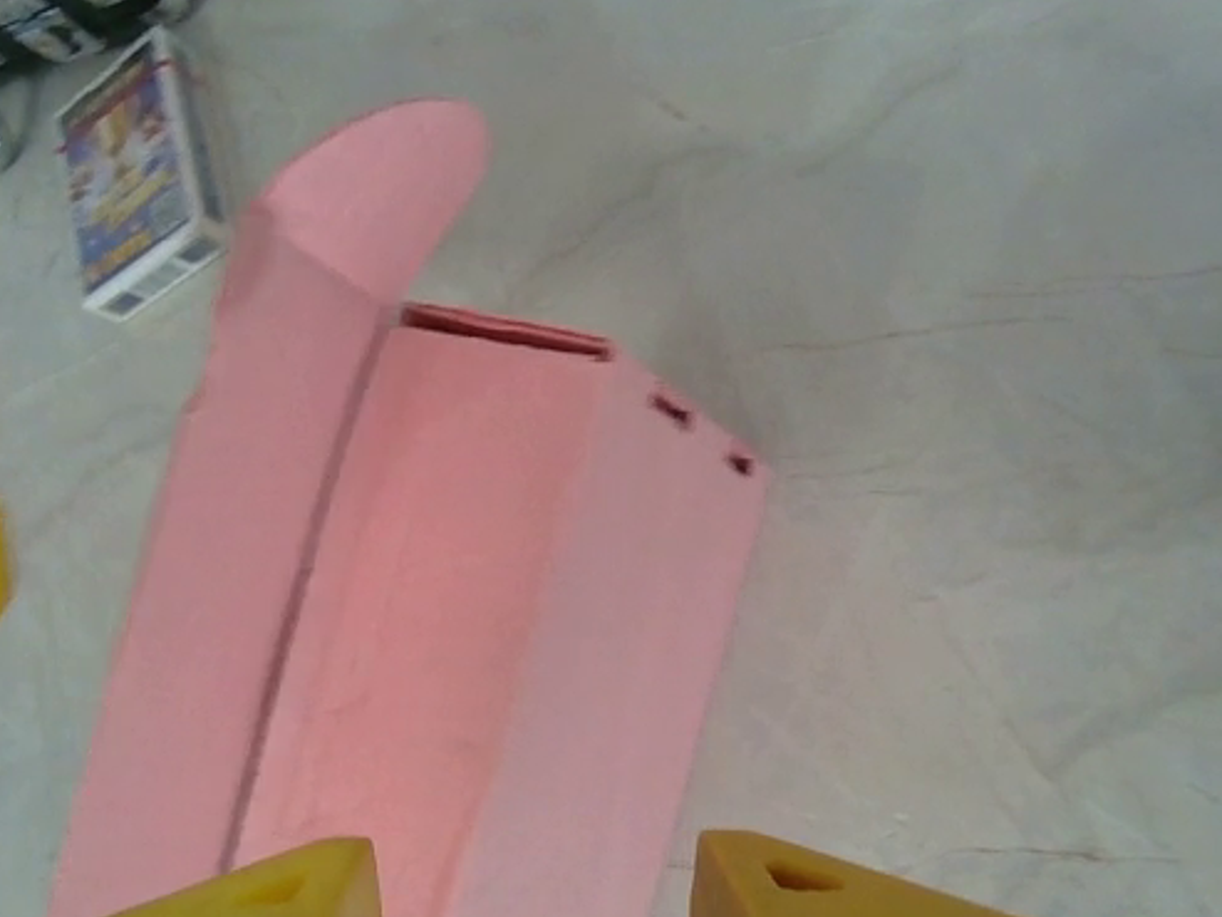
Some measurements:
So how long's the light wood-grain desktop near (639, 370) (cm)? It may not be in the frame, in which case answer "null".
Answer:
null
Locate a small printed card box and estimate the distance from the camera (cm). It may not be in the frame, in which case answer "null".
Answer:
(135, 172), 33.9 cm
